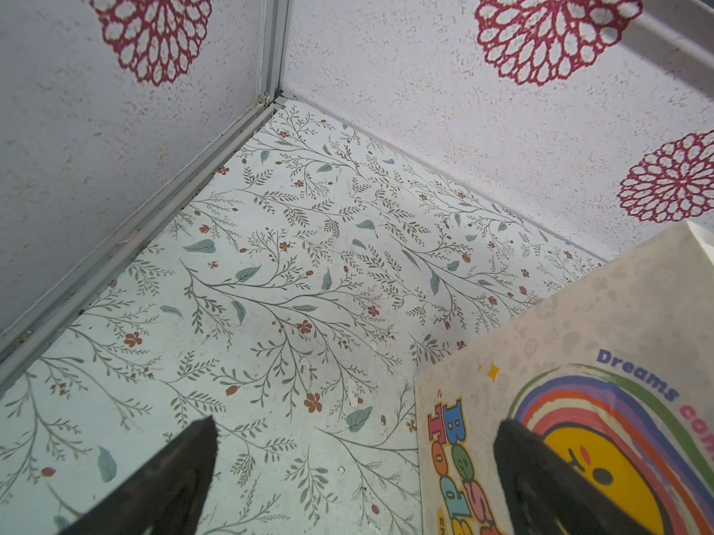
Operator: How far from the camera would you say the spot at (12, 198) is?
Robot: about 25.2cm
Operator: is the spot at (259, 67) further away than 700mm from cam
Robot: nope
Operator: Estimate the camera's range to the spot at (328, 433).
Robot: about 29.3cm
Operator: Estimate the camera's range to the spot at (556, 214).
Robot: about 62.5cm
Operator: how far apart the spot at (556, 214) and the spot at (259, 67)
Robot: about 64.4cm
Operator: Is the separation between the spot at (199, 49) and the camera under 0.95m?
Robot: yep
